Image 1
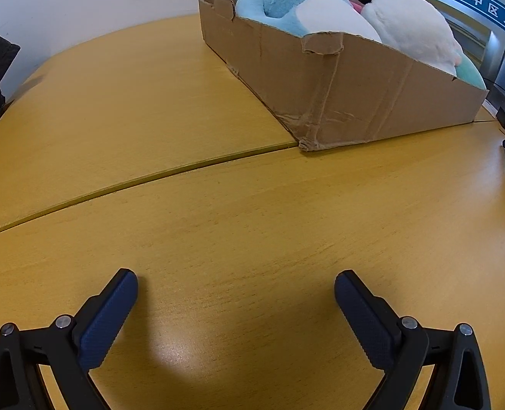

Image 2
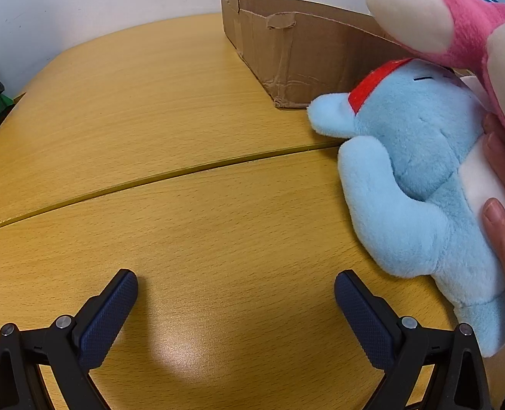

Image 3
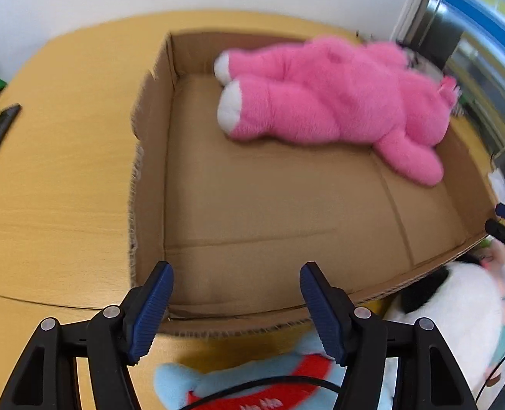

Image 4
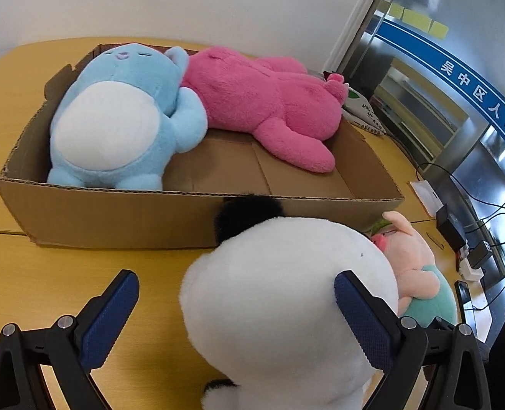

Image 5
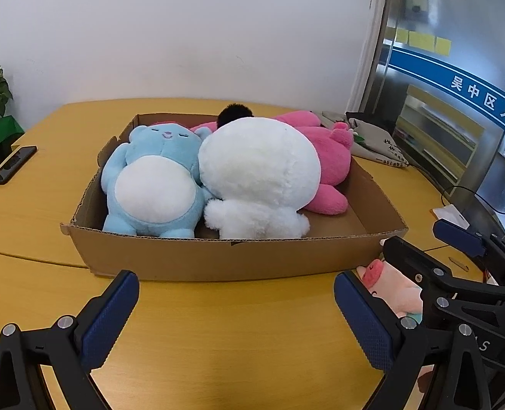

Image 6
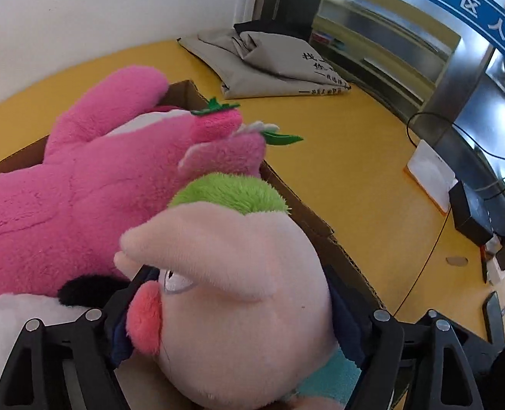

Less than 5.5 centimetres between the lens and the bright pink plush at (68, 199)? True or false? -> False
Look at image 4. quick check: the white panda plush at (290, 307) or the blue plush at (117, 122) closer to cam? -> The white panda plush
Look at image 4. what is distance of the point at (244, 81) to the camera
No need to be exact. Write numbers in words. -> Twenty-nine centimetres
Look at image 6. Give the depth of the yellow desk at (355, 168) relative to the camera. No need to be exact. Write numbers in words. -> Thirty-three centimetres
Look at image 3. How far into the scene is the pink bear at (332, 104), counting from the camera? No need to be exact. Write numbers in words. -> Twenty-five centimetres
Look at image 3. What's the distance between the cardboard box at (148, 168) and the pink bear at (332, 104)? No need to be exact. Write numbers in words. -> Twenty-one centimetres
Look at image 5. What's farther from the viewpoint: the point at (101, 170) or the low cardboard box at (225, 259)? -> The point at (101, 170)
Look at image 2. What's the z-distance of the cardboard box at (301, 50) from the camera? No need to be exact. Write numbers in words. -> Sixteen centimetres
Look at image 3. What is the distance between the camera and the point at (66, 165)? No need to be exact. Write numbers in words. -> Twenty-two centimetres
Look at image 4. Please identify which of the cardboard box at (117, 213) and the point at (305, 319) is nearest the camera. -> The point at (305, 319)
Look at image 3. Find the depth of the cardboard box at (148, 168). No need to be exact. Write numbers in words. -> Eighteen centimetres
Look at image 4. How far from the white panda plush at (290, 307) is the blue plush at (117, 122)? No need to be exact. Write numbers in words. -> Eighteen centimetres
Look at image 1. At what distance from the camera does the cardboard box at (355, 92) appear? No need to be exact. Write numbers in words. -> Thirteen centimetres
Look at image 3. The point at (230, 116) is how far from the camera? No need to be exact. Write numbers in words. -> Twenty-five centimetres
